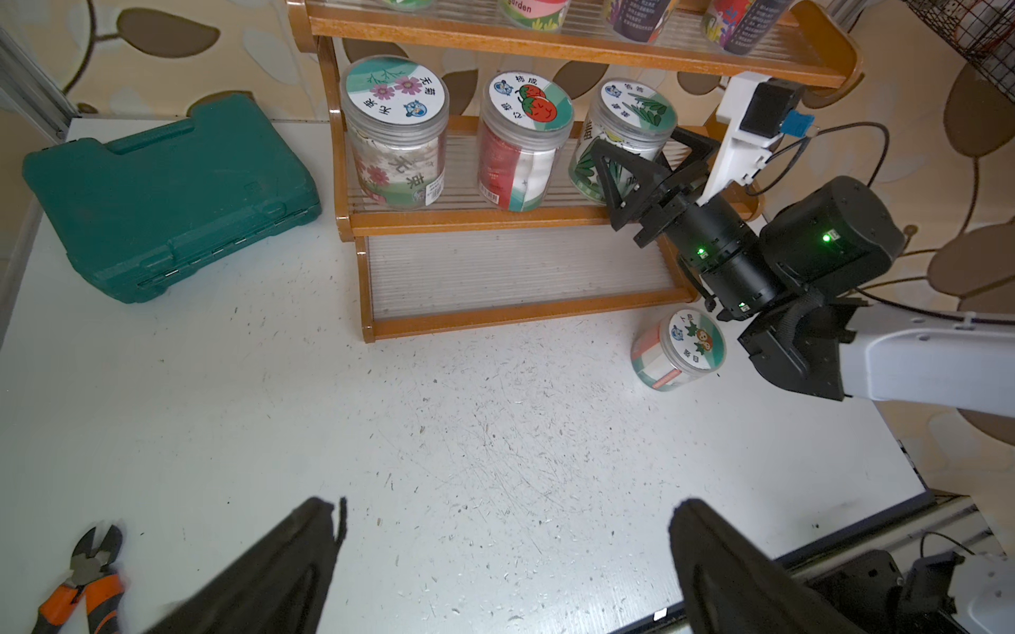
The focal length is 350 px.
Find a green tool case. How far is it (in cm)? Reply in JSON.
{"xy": [156, 201], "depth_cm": 39.5}
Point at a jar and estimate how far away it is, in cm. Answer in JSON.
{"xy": [393, 91], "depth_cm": 27.9}
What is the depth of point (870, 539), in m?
0.470
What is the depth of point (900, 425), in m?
0.601
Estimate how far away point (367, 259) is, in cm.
43.5
